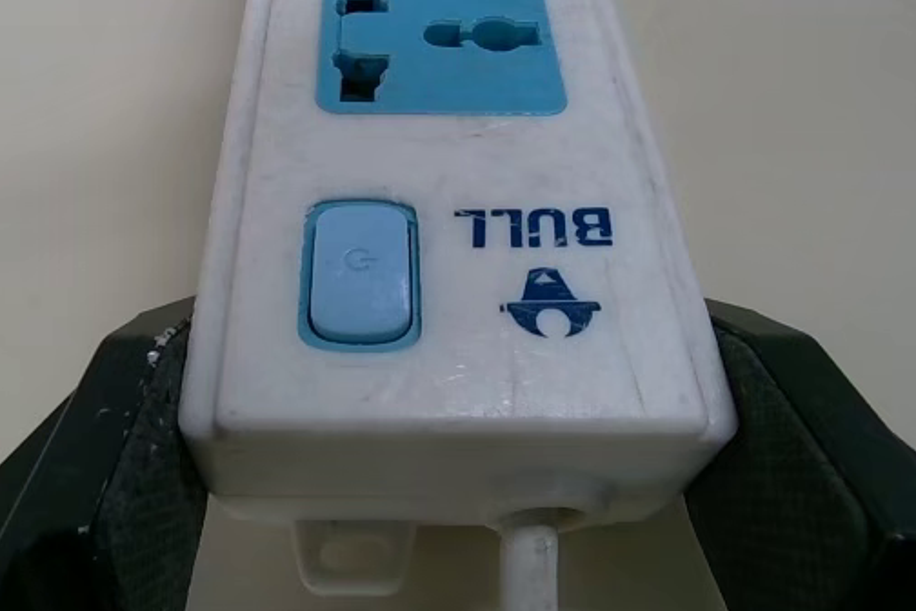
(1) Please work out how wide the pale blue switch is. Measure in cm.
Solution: 1.1 cm.
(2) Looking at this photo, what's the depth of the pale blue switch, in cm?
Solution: 7.8 cm.
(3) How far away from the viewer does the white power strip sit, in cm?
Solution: 8.6 cm.
